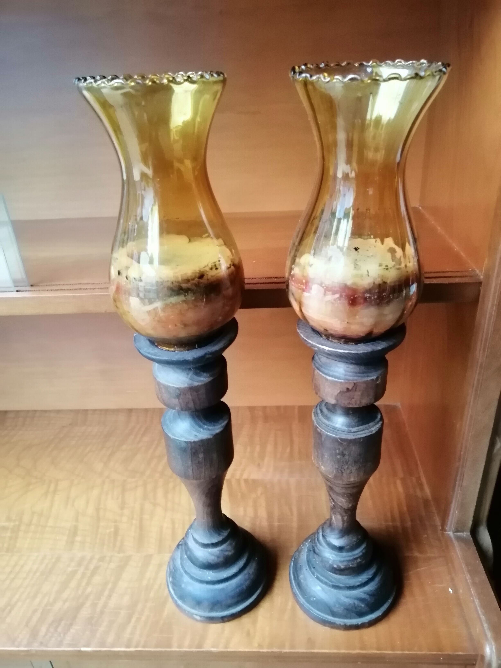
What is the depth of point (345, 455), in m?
0.40
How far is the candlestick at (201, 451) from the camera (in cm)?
47.6
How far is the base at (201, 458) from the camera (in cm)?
47.6
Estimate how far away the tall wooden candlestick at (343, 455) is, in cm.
46.1
